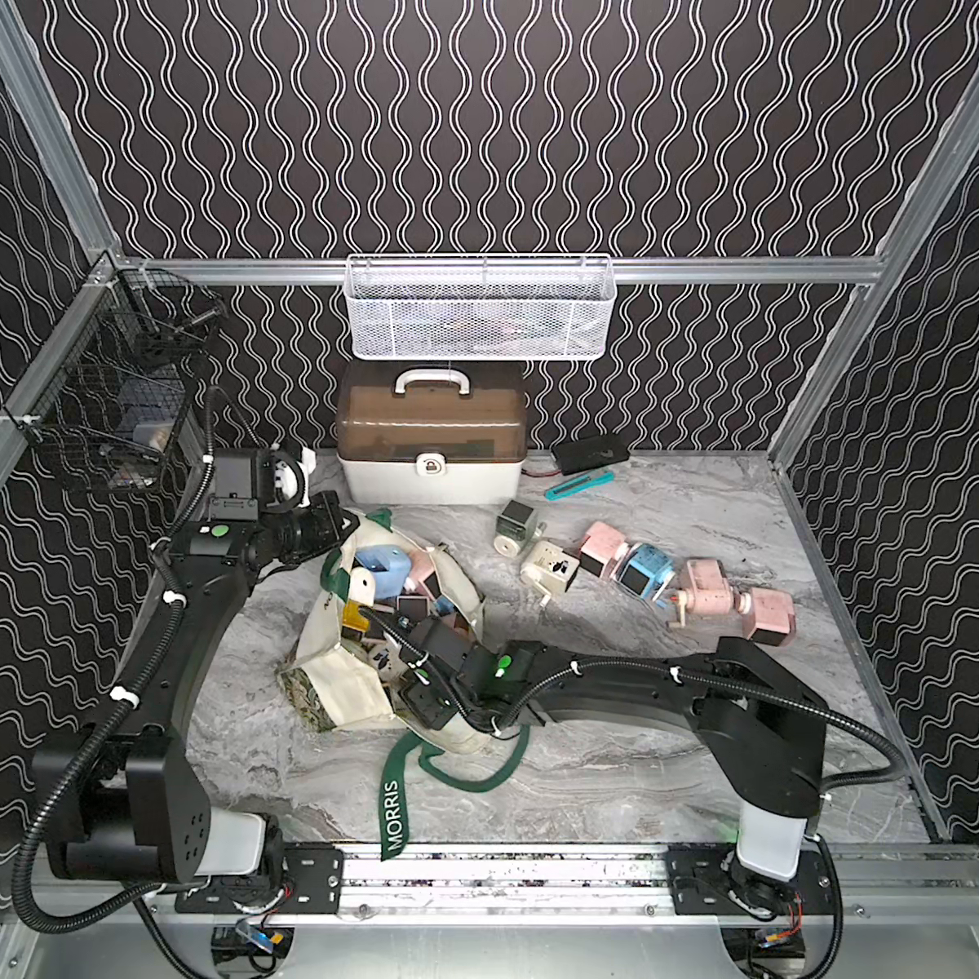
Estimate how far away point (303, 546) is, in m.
0.71
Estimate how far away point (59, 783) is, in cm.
39.0
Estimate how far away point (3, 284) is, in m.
0.73
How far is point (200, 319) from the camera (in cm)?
92.9
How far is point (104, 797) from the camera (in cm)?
45.8
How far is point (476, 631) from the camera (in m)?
0.79
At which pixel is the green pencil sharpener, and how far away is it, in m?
(516, 523), 1.015 m
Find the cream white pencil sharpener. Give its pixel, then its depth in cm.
(547, 568), 100.3 cm
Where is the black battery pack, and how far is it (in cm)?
(582, 455), 120.1 cm
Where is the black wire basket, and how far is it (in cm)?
(106, 409), 95.3 cm
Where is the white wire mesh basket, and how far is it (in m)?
(556, 303), 0.611 m
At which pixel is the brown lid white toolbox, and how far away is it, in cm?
(426, 432), 109.2 cm
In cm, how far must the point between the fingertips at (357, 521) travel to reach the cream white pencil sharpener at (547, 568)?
34.2
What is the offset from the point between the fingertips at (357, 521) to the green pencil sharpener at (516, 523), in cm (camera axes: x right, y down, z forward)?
23.3, 0.4, 18.8
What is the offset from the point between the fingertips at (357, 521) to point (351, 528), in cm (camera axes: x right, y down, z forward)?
-0.4, 0.8, -2.6
